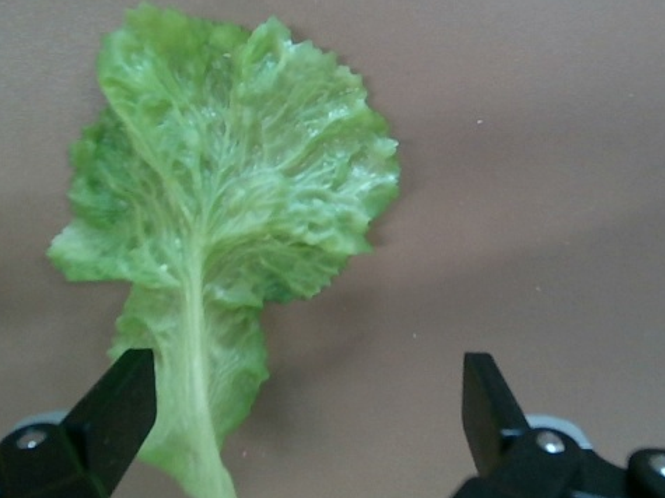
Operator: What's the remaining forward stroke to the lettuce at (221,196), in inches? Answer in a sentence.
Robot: In the gripper's forward direction, the gap from the tips to the lettuce at (221,196) measures 1.2 in.
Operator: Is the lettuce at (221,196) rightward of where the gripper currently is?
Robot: Nope
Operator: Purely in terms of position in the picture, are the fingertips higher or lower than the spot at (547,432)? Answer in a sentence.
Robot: The fingertips are higher in the picture.
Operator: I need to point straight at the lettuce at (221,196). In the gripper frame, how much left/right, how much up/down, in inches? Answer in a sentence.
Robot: The gripper should go 1.3 in to the left and 1.9 in up.
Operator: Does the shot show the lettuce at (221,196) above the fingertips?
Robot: Yep.
